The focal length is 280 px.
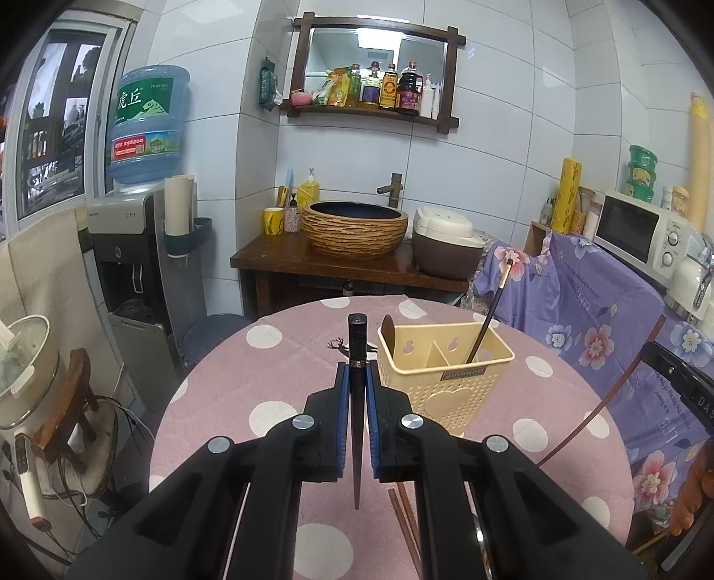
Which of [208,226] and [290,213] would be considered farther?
[290,213]

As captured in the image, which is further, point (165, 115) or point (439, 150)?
point (439, 150)

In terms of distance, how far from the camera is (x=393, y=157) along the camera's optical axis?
108.0 cm

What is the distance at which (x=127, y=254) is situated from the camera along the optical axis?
1.957 feet

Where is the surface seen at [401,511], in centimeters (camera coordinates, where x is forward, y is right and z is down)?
(23.0, 4.8, 23.2)

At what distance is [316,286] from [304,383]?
2.653 ft

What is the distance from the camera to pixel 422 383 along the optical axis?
0.240 metres

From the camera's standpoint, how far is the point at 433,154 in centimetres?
106.3

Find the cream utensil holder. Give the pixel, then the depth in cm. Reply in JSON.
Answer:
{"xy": [446, 379], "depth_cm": 24.5}

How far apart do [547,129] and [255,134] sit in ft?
4.447

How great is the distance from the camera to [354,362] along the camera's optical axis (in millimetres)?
117

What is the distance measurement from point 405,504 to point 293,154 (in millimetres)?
1264

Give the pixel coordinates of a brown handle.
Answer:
[387, 327]

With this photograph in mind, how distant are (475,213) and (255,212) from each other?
0.988 m

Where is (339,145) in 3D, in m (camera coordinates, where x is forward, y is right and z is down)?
(1.061, -0.079, -0.673)

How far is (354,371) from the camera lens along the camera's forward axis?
0.376 ft

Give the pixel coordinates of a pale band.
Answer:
(506, 274)

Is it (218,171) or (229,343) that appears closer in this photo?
(229,343)

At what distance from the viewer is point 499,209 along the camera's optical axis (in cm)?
116.0

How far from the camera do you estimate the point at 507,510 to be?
4.0cm

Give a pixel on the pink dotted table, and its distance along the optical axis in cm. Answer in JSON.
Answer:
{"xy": [232, 388], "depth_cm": 36.8}
